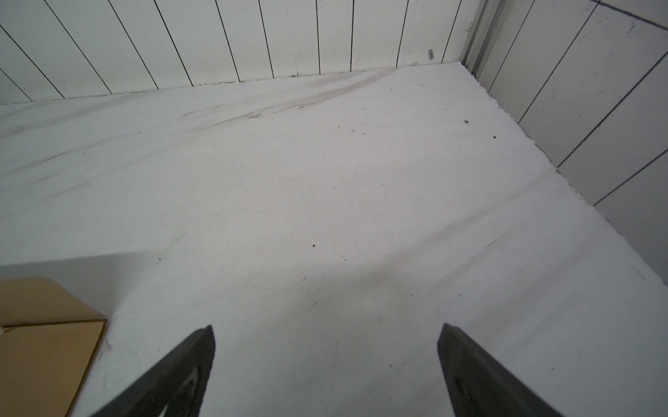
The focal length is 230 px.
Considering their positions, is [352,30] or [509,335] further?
[352,30]

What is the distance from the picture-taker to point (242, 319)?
16.2 cm

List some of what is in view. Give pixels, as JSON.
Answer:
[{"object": "bags", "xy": [43, 343]}]

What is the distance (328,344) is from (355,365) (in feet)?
0.064

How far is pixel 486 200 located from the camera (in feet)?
0.708

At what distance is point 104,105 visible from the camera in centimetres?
34.3

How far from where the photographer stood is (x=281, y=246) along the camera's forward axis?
7.62 inches

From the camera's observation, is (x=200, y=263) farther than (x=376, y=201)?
No

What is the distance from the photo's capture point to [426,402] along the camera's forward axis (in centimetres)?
13.4

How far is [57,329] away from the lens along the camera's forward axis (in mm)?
160

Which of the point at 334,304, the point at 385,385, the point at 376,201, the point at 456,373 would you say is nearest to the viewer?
the point at 456,373

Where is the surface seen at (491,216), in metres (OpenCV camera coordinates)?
(0.147, 0.006, 0.205)

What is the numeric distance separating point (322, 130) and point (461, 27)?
0.830 ft

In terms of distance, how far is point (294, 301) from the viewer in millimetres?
168

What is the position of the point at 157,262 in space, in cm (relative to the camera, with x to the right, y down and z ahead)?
(-13.5, 4.1, 18.9)

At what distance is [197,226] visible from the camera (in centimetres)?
20.8

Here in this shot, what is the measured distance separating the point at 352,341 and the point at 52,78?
1.785ft

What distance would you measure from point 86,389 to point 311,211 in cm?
18.1
